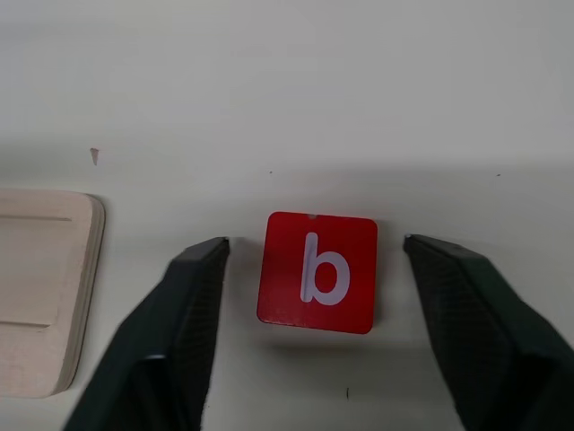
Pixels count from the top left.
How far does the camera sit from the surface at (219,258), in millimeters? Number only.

94

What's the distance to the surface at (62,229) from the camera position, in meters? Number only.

0.13

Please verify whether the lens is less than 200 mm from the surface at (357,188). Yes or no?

yes

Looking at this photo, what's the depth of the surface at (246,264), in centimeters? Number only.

12

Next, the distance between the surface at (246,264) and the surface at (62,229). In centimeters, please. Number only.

7

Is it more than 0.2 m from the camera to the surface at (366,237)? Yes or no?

no

